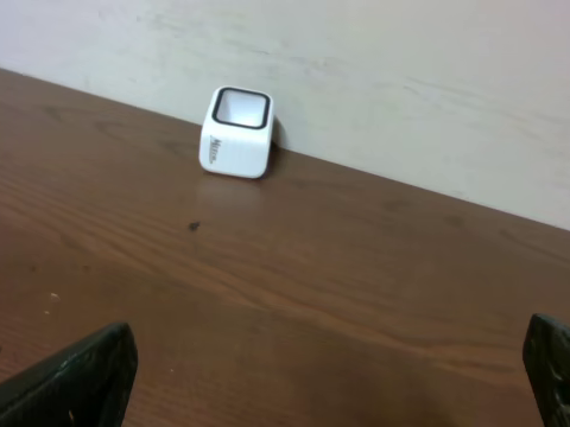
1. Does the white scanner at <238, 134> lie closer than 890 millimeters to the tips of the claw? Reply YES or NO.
YES
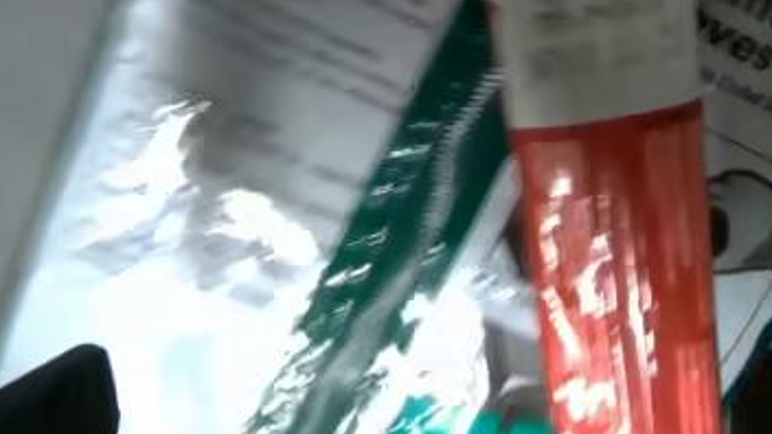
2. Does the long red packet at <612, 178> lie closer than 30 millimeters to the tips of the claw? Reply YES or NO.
NO
